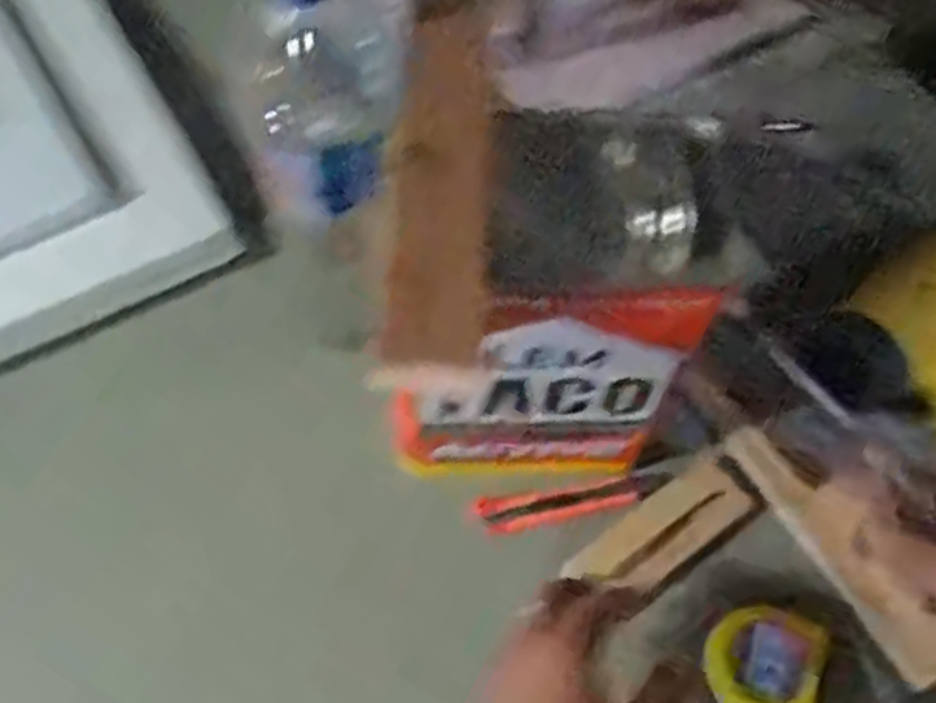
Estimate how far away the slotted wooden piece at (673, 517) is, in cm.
61.0
